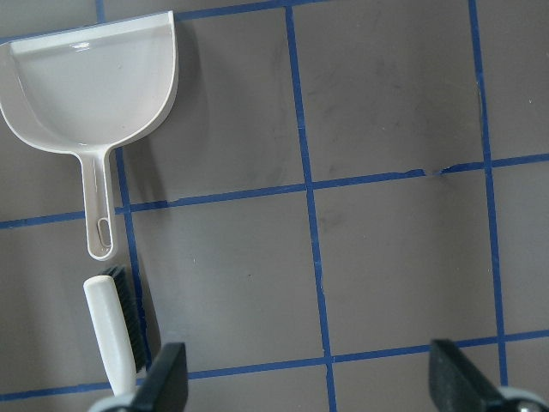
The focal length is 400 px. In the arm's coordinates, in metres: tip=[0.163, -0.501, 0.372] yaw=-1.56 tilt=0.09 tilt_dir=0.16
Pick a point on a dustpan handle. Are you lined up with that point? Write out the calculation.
Dustpan handle: at (96, 171)
Spot straight below the gripper: (290, 247)
Error right in the image: about -0.230 m
Error up in the image: about 0.100 m
Image right, in the arm's axes = (cos(yaw), sin(yaw)) = (cos(-1.56), sin(-1.56)) = (0.011, -1.000)
Image up, in the arm's axes = (-sin(yaw), cos(yaw)) = (1.000, 0.011)
Move = error right * image right + error up * image up = -0.230 * (0.011, -1.000) + 0.100 * (1.000, 0.011) = (0.097, 0.231) m
Goal = tip + move = (0.163, -0.501) + (0.097, 0.231) = (0.260, -0.270) m
Distance to move = sqrt(0.097^2 + 0.231^2) = 0.251 m
Lined up (within 0.02 m)? 0.251 >= 0.02, so no
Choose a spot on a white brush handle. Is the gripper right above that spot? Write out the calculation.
White brush handle: at (99, 289)
Spot straight below the gripper: (290, 247)
Error right in the image: about -0.231 m
Error up in the image: about -0.043 m
Image right, in the arm's axes = (cos(yaw), sin(yaw)) = (cos(-1.56), sin(-1.56)) = (0.011, -1.000)
Image up, in the arm's axes = (-sin(yaw), cos(yaw)) = (1.000, 0.011)
Move = error right * image right + error up * image up = -0.231 * (0.011, -1.000) + (-0.043) * (1.000, 0.011) = (-0.046, 0.231) m
Goal = tip + move = (0.163, -0.501) + (-0.046, 0.231) = (0.117, -0.270) m
Distance to move = sqrt((-0.046)^2 + 0.231^2) = 0.236 m
Lined up (within 0.02 m)? 0.236 >= 0.02, so no
